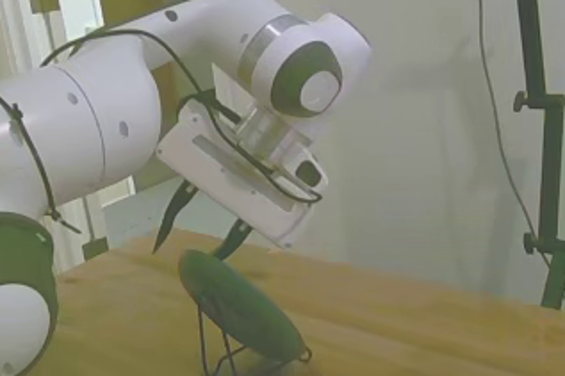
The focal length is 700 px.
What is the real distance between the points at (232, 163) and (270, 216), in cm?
7.7
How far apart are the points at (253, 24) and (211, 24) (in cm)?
4.9
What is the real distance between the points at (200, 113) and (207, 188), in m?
0.09
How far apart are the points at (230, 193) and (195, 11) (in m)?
0.22
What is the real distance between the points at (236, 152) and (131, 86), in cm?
27.2
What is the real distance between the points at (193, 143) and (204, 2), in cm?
17.0
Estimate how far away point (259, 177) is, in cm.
82.1
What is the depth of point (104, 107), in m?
0.53
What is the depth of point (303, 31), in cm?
70.7
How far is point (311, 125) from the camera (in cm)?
79.6
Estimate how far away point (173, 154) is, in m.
0.81
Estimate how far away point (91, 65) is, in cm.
55.3
